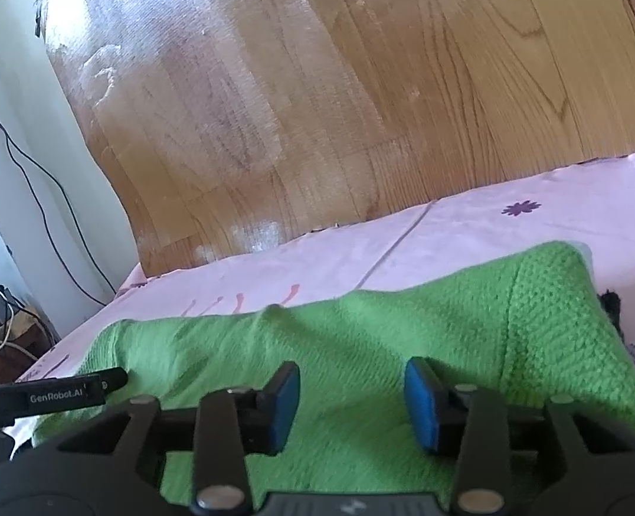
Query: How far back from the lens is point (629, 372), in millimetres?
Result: 94 millimetres
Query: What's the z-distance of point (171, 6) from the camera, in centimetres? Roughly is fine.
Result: 47 centimetres
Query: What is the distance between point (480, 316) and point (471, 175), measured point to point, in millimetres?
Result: 298 millimetres
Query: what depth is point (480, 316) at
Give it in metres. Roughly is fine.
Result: 0.14 metres
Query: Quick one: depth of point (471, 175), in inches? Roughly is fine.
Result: 16 inches
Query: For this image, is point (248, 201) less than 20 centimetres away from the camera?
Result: No
